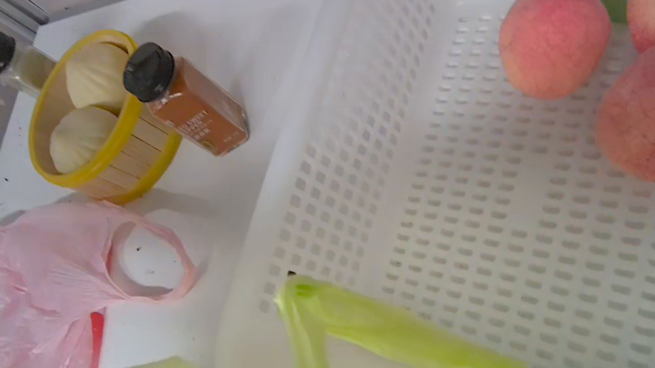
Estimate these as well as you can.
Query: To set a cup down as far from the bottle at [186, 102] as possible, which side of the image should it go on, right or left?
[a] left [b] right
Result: b
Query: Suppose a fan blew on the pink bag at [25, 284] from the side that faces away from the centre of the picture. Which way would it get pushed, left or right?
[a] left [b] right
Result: b
